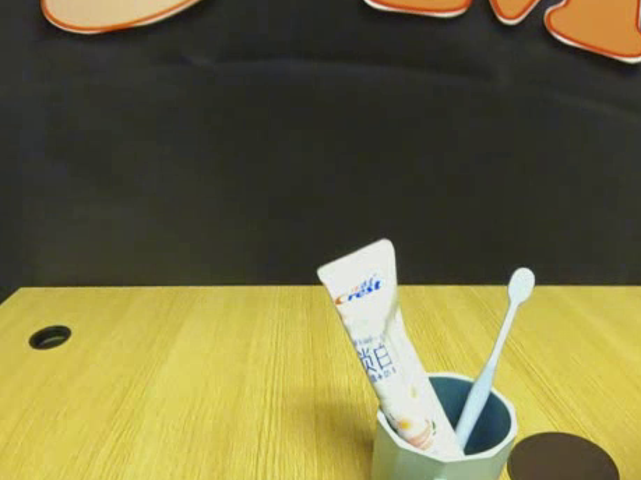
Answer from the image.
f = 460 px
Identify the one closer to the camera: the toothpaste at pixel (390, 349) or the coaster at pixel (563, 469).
The toothpaste.
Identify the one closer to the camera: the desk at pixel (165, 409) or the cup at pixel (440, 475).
The cup.
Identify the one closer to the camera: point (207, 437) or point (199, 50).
Point (207, 437).
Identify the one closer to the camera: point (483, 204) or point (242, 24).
Point (242, 24).
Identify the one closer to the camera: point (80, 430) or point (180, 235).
Point (80, 430).
